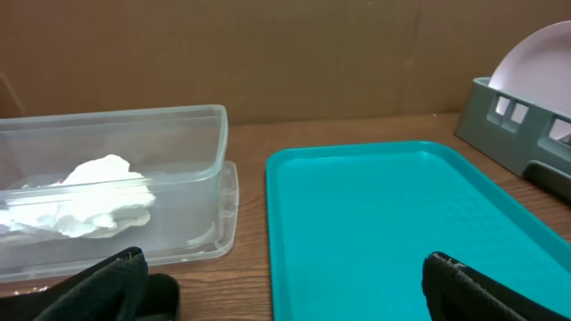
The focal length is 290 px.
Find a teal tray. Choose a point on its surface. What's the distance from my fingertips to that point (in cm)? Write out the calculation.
Where the fingertips would meet: pixel (283, 263), depth ~ 9.5 cm
Teal tray: pixel (376, 204), depth ~ 37.7 cm
Forward = object depth - fingertip depth = 37.7 - 9.5 = 28.2 cm
Right of the fingertips ~ 11.7 cm
Down from the fingertips ~ 2.3 cm
Distance = sqrt(forward**2 + right**2 + down**2) = sqrt(28.2**2 + 11.7**2 + 2.3**2) = 30.6 cm
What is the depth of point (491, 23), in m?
0.562
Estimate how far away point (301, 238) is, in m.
0.329
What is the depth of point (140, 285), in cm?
9.2
